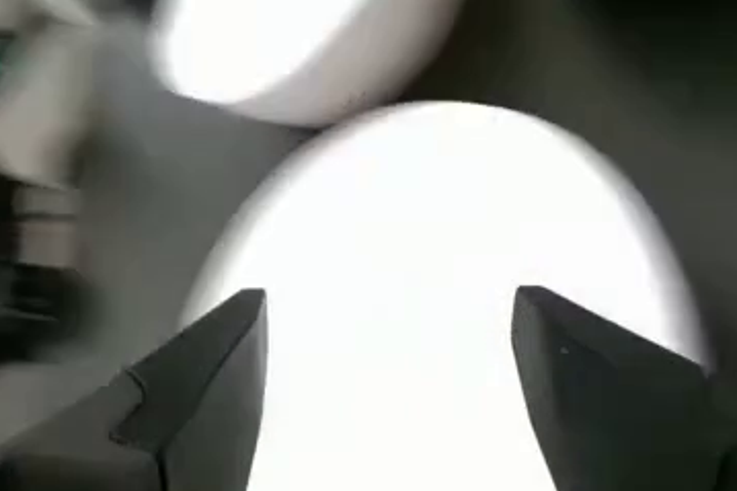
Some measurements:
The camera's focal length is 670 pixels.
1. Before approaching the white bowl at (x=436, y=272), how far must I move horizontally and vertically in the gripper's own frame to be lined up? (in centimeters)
right: 3.0 centimeters, down: 5.3 centimeters
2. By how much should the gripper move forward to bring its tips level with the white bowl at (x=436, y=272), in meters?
around 0.121 meters
